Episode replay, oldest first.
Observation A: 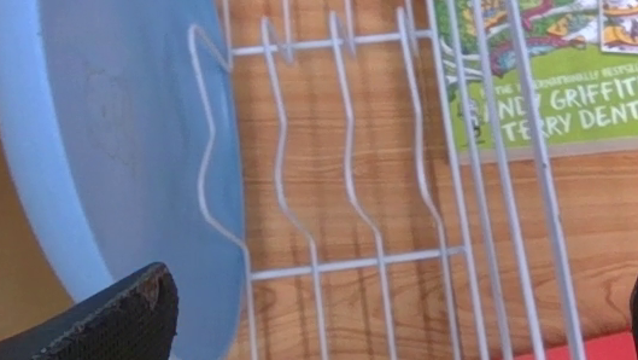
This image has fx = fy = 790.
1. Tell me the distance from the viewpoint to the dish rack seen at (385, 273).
Approximately 38.2 centimetres.
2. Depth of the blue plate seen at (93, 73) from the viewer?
Approximately 28.3 centimetres.
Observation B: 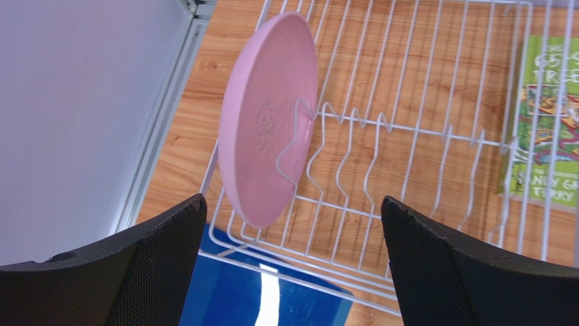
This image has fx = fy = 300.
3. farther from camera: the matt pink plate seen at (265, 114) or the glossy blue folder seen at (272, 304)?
The glossy blue folder.
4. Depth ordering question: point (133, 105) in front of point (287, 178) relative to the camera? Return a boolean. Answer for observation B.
False
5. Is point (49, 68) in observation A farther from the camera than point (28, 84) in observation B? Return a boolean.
False
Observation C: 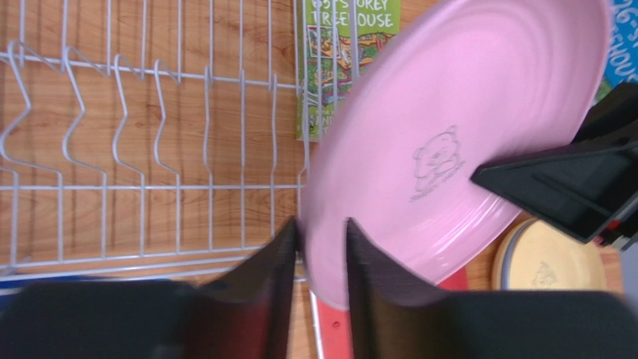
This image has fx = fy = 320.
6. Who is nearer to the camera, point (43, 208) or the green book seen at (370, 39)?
Point (43, 208).
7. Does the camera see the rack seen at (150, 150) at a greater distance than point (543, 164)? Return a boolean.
True
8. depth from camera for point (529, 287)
Approximately 50.8 centimetres.
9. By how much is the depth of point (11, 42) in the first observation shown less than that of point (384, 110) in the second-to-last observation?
17.3 centimetres.
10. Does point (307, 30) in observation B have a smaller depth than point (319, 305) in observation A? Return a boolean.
True
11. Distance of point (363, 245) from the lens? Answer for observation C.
Approximately 10.5 centimetres.
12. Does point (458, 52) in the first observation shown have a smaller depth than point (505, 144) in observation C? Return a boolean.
False
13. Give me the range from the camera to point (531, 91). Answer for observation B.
Approximately 33.2 centimetres.
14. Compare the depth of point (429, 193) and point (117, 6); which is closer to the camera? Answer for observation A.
Point (117, 6).
